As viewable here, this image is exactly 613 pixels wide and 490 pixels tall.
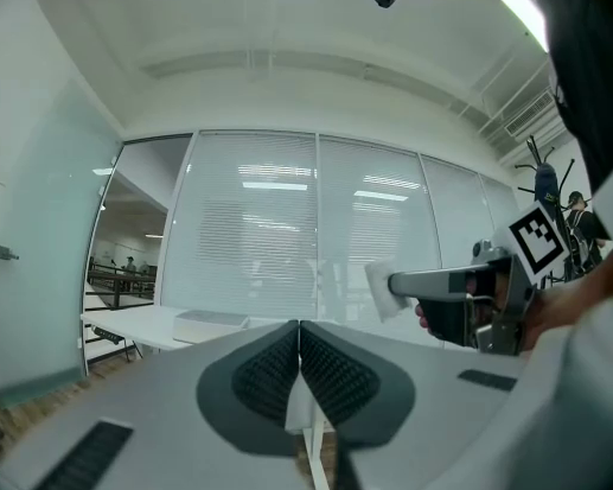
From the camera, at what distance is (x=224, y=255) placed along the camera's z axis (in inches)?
42.79

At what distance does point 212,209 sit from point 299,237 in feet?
2.081

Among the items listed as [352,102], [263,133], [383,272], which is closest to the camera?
[383,272]

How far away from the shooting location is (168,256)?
3.355 feet

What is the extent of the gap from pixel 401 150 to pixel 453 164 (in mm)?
743

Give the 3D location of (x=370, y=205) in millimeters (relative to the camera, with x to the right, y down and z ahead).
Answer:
(489, -293, 1303)

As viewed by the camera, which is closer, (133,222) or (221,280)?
(221,280)

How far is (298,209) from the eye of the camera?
1214 millimetres

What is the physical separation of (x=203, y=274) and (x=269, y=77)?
2.046 meters

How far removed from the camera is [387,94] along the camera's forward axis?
1.659 m

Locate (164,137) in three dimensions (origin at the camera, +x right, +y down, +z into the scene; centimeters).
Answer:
(-126.9, -95.2, 115.8)

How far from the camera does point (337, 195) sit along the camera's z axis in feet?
4.187

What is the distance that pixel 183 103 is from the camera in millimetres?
1221

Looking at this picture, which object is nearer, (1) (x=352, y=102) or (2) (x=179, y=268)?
(2) (x=179, y=268)

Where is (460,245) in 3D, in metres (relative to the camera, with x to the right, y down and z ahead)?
(1.415, 0.023, 1.374)

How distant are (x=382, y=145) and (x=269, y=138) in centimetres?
100.8

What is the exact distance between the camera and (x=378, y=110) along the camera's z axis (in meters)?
1.555

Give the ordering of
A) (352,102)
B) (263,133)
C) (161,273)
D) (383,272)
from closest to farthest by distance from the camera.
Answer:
1. (383,272)
2. (161,273)
3. (263,133)
4. (352,102)

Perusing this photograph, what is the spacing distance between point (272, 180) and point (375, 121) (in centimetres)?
125.4

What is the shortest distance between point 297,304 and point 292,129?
4.393 ft

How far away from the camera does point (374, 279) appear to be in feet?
0.664

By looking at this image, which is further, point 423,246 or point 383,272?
point 423,246

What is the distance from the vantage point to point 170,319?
0.713 metres
